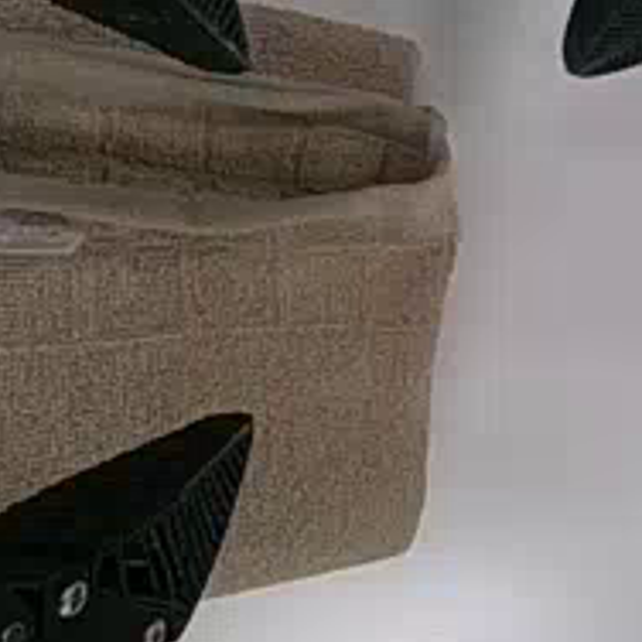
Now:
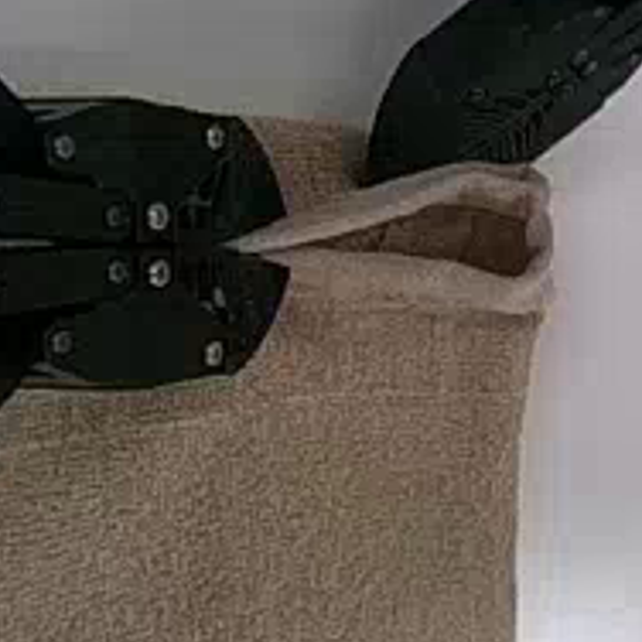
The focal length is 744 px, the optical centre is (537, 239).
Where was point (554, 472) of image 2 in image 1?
[446, 362]
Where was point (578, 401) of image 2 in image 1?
[472, 297]
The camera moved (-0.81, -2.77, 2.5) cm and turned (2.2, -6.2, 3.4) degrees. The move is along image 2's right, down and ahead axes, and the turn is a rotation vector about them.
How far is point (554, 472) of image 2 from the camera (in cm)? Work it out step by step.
In image 1: (446, 362)
Lens distortion: small
With the camera's turn undone = (446, 362) rotated by (-2.2, 6.2, -3.4) degrees = (535, 393)
Disparity in y = 393 - 472 = -79 px
Pixels from centre = 393 - 239 = 154 px
Depth = (focal length × move down - pixels from centre × move ahead) / disparity = (744 × (-2.77) - 154 × 2.5) / (-79) = (-2060.88 - 385) / (-79) = -2445.88 / (-79) = 31.0 cm
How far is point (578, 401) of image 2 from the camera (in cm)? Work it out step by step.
In image 1: (472, 297)
Lens distortion: small
With the camera's turn undone = (472, 297) rotated by (-2.2, 6.2, -3.4) degrees = (557, 327)
Disparity in y = 327 - 401 = -74 px
Pixels from centre = 327 - 239 = 88 px
Depth = (focal length × move down - pixels from centre × move ahead) / disparity = (744 × (-2.77) - 88 × 2.5) / (-74) = (-2060.88 - 220) / (-74) = -2280.88 / (-74) = 30.8 cm
